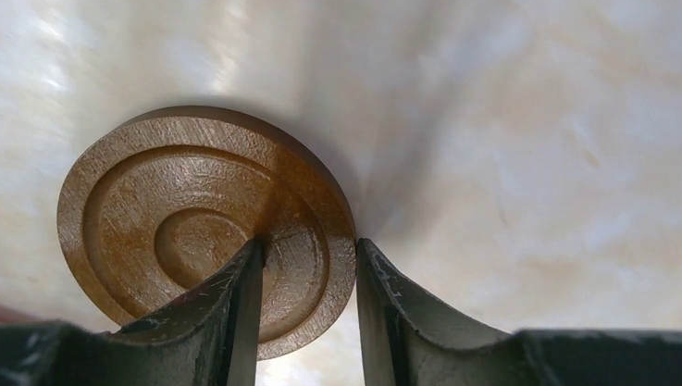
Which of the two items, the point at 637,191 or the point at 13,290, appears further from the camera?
the point at 13,290

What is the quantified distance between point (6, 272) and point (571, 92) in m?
0.23

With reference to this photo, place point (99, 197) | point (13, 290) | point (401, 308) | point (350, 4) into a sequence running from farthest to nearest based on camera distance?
point (13, 290), point (99, 197), point (350, 4), point (401, 308)

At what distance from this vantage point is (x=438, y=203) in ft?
0.48

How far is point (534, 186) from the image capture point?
141 mm

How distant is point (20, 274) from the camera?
0.17 meters

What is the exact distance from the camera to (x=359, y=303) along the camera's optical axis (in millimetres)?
127

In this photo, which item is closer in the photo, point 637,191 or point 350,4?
point 350,4

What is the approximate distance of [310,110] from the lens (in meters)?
0.13

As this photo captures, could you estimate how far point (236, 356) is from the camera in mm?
83

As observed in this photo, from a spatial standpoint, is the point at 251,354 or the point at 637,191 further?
the point at 637,191

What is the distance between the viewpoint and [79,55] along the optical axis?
0.12 metres

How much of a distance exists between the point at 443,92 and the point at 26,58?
0.13 m

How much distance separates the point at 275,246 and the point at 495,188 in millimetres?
81

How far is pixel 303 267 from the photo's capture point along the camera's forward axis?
0.497 feet

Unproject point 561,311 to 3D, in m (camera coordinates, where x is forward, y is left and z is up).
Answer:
(0.169, -0.091, -0.049)

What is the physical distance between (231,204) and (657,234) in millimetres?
154

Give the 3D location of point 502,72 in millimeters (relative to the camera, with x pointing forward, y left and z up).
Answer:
(122, -48, 36)

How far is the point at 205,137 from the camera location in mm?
127

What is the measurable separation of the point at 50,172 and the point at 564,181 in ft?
0.61

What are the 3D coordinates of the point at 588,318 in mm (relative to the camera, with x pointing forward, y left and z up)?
(171, -103, -52)

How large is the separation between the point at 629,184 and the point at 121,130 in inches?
6.74

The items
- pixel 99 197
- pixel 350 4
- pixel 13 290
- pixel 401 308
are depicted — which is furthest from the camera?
pixel 13 290
